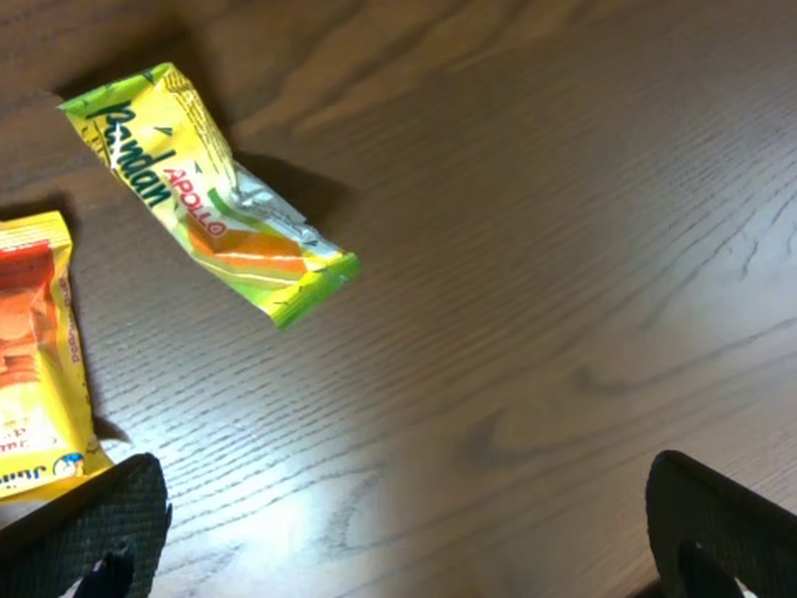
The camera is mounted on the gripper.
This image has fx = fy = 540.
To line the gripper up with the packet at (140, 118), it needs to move 94 mm left.
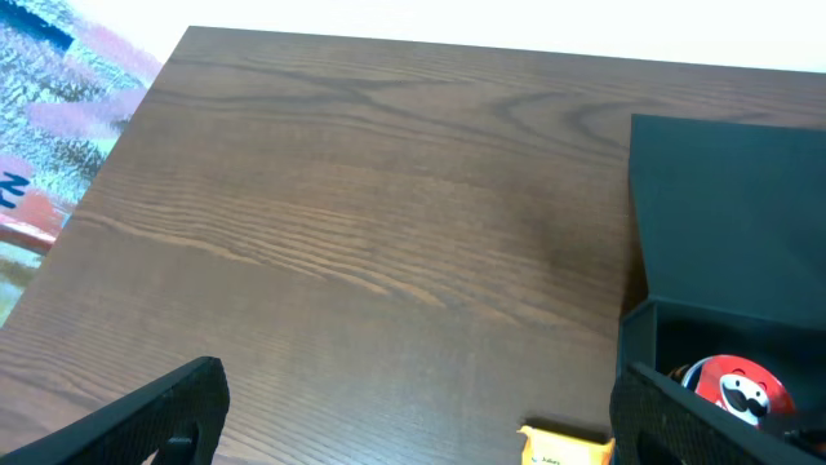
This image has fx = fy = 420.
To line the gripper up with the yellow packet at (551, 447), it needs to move 111 mm right.
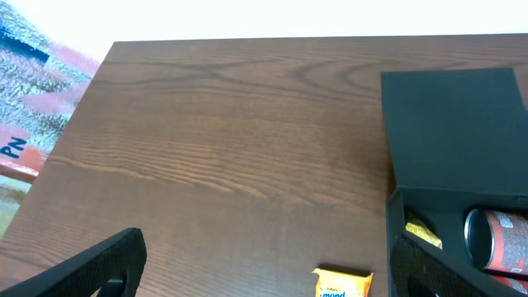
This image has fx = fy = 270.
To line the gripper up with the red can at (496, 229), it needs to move 249 mm right.
